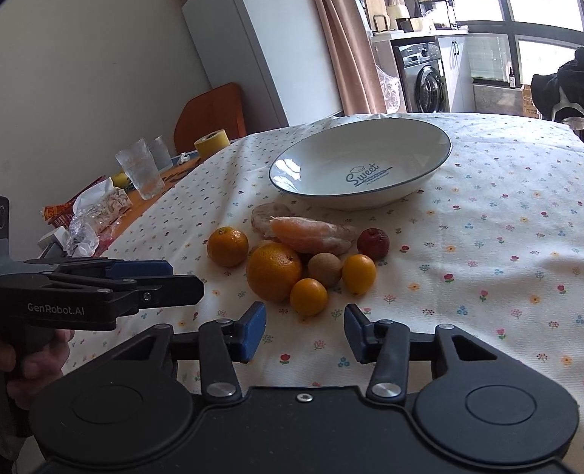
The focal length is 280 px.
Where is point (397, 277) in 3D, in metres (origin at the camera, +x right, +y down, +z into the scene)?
(0.075, 0.029, 0.190)

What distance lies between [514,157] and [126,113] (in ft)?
4.790

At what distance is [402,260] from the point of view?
0.200 m

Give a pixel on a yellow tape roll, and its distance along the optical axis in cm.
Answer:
[212,142], 60.3 cm

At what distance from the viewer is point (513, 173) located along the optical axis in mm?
232

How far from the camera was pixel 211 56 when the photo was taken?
3.715 ft

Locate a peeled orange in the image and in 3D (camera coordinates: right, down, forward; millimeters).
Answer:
(311, 233), at (14, -2, 205)

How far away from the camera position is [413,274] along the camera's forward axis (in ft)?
0.610

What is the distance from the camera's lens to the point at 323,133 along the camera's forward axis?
1.236 feet

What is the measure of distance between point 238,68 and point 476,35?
228.8 centimetres

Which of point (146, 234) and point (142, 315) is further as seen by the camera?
point (146, 234)

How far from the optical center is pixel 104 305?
0.107m

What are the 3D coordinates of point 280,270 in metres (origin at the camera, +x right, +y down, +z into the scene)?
(-0.008, 0.023, 0.192)

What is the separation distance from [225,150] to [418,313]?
53.8cm

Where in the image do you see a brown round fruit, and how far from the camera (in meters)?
(325, 269), 0.192 meters

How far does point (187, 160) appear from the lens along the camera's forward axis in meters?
0.716

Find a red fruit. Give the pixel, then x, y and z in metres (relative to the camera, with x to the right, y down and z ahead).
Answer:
(373,243), at (0.060, 0.005, 0.204)

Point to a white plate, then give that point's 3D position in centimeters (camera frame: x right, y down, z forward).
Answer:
(360, 162), at (8.5, -9.4, 33.7)

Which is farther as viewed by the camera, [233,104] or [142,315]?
[233,104]

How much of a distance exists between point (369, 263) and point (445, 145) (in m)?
0.168

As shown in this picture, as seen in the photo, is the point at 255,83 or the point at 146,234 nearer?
the point at 146,234

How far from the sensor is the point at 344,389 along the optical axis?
5.7 cm
